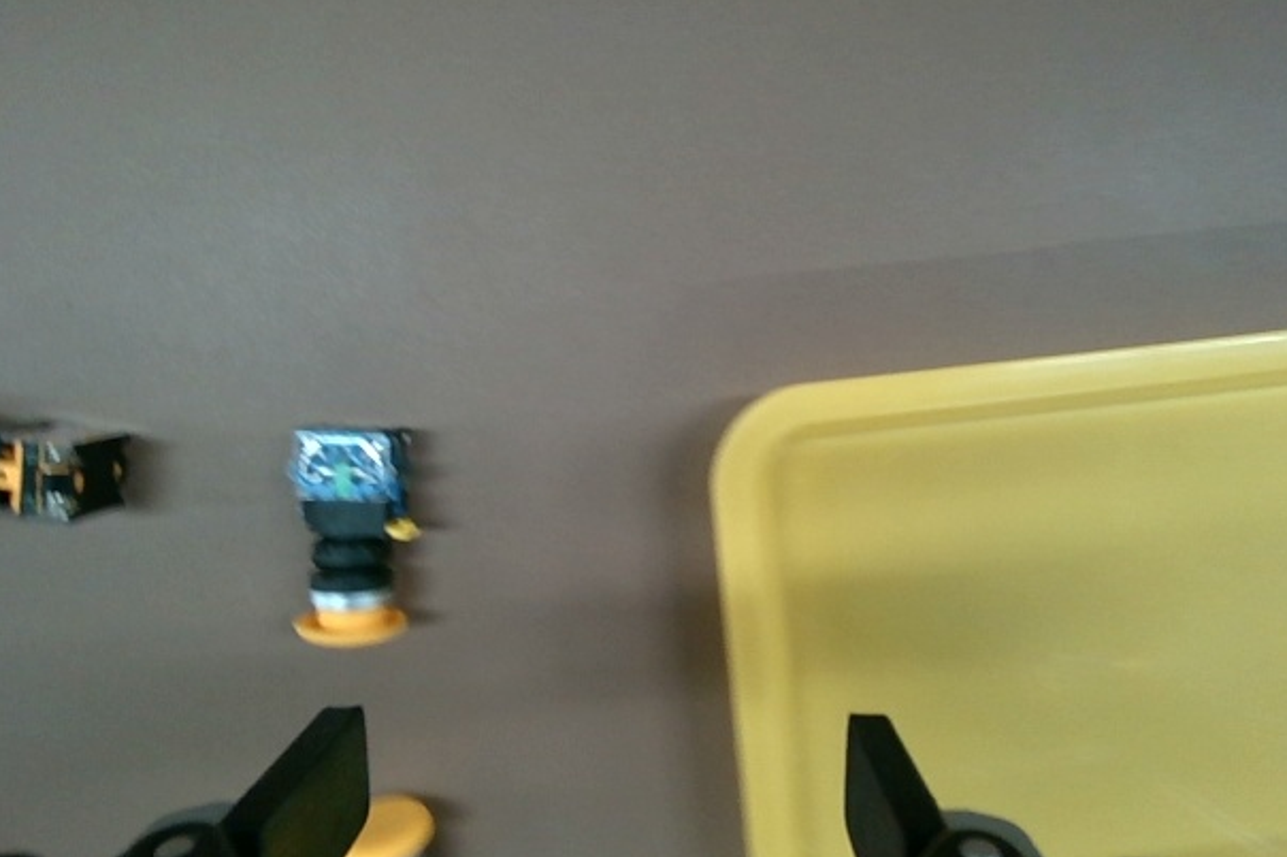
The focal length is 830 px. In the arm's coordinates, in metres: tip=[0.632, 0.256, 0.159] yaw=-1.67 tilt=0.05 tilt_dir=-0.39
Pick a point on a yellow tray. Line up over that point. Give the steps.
Yellow tray: pixel (1070, 563)
Where the gripper would land: (633, 557)
Offset right in the picture ≈ 0.175 m
Offset up in the picture ≈ -0.006 m
Picture right, in the arm's axes = (cos(yaw), sin(yaw)) = (cos(-1.67), sin(-1.67)) = (-0.099, -0.995)
Picture up, in the arm's axes = (-sin(yaw), cos(yaw)) = (0.995, -0.099)
Move = offset right * picture right + offset up * picture up = 0.175 * (-0.099, -0.995) + (-0.006) * (0.995, -0.099) = (-0.023, -0.174) m
Target = tip + move = (0.632, 0.256) + (-0.023, -0.174) = (0.609, 0.082) m
Distance to move = sqrt((-0.023)^2 + (-0.174)^2) = 0.176 m
Already lined up (within 0.02 m)? 0.176 >= 0.02, so no
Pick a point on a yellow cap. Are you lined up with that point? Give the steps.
Yellow cap: pixel (397, 834)
Where the gripper would land: (633, 557)
Offset right in the picture ≈ -0.091 m
Offset up in the picture ≈ -0.104 m
Picture right, in the arm's axes = (cos(yaw), sin(yaw)) = (cos(-1.67), sin(-1.67)) = (-0.099, -0.995)
Picture up, in the arm's axes = (-sin(yaw), cos(yaw)) = (0.995, -0.099)
Move = offset right * picture right + offset up * picture up = -0.091 * (-0.099, -0.995) + (-0.104) * (0.995, -0.099) = (-0.094, 0.101) m
Target = tip + move = (0.632, 0.256) + (-0.094, 0.101) = (0.538, 0.357) m
Distance to move = sqrt((-0.094)^2 + 0.101^2) = 0.138 m
Lined up (within 0.02 m)? 0.138 >= 0.02, so no
